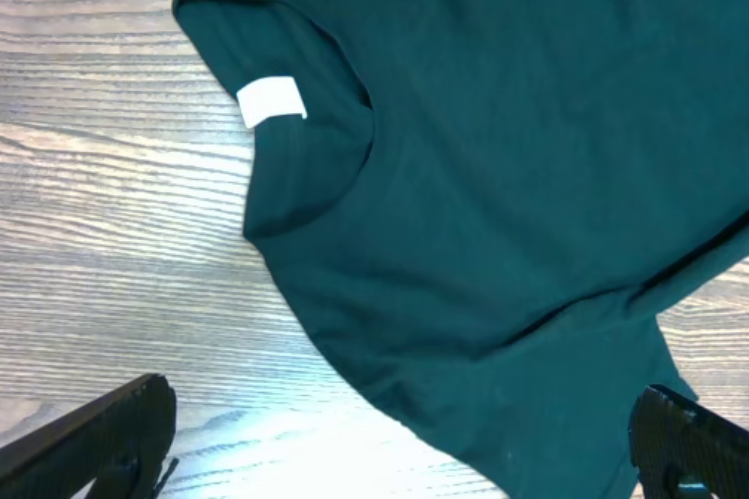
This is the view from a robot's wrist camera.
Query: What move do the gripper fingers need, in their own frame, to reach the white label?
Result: The move is 8.1 centimetres to the left, 1.5 centimetres up and 22.7 centimetres forward.
